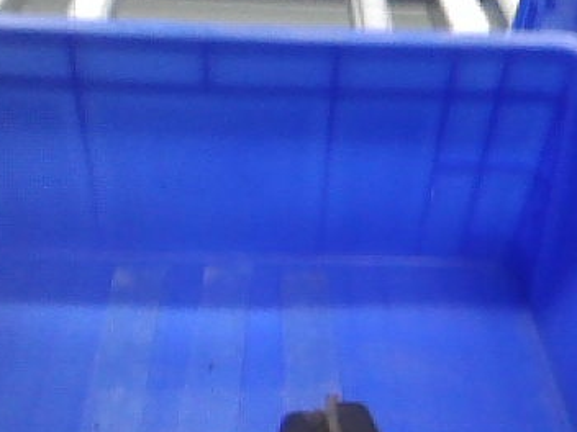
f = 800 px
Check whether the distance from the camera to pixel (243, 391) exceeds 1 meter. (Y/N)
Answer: N
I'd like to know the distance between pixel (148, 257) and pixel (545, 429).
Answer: The actual distance between pixel (148, 257) and pixel (545, 429) is close to 0.253 meters.
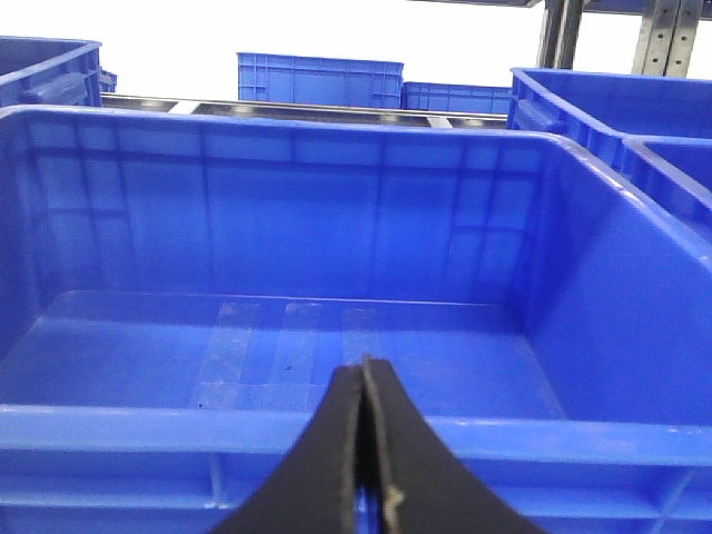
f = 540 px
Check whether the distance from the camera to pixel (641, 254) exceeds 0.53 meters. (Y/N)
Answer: N
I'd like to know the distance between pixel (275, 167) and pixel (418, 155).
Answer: The actual distance between pixel (275, 167) and pixel (418, 155) is close to 0.110 meters.
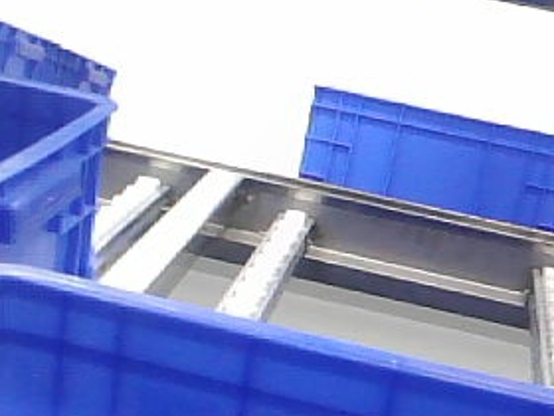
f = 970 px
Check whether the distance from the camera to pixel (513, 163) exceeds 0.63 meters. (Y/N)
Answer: Y
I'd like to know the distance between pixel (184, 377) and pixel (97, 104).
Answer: The actual distance between pixel (184, 377) and pixel (97, 104) is close to 0.338 meters.
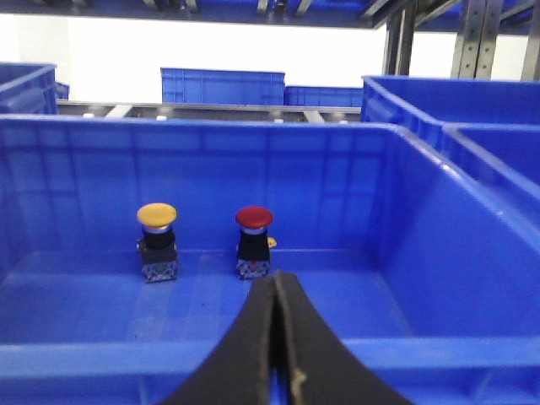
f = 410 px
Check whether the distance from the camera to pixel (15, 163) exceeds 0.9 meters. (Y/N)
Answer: N
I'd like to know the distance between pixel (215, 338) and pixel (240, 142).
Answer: The actual distance between pixel (215, 338) and pixel (240, 142) is close to 0.190 meters.
